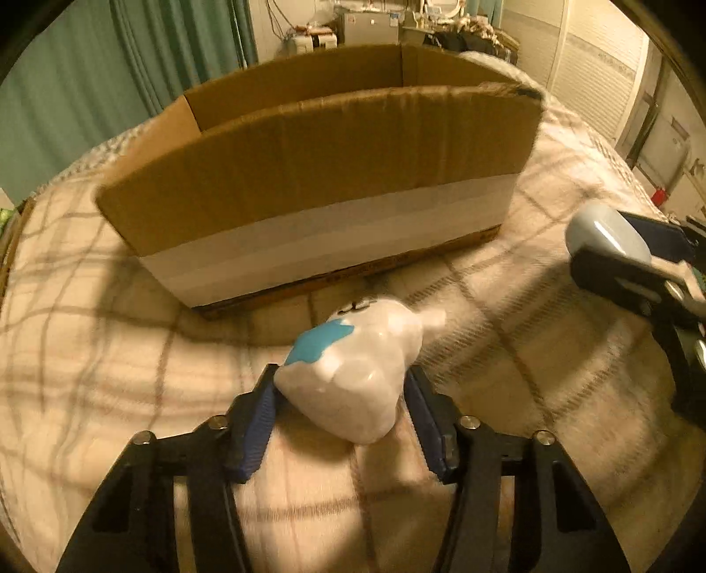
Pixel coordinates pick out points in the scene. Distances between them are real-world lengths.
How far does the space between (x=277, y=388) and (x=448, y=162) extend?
120 millimetres

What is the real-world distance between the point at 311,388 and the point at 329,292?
96 millimetres

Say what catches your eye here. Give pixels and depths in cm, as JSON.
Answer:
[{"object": "cardboard box", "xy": [317, 189], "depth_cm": 9.9}]

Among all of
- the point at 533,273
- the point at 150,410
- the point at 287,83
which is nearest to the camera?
the point at 150,410

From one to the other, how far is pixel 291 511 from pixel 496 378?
0.350 ft

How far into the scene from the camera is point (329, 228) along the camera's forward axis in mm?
119

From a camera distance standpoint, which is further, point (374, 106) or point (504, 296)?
point (504, 296)

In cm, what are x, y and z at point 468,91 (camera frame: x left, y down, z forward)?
(-4.8, -8.1, 7.2)

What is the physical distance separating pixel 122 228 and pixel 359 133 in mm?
106

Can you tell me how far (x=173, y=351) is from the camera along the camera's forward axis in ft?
0.419

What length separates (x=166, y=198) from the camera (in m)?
0.083

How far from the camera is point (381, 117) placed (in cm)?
7.8

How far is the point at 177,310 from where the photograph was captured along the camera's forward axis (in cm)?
14.6

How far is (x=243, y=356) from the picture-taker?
146 mm

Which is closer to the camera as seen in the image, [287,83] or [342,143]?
[342,143]

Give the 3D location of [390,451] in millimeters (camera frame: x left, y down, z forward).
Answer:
(-22, 68, 108)

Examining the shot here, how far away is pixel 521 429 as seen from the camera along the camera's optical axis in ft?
0.300

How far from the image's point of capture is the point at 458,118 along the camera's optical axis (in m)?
0.082
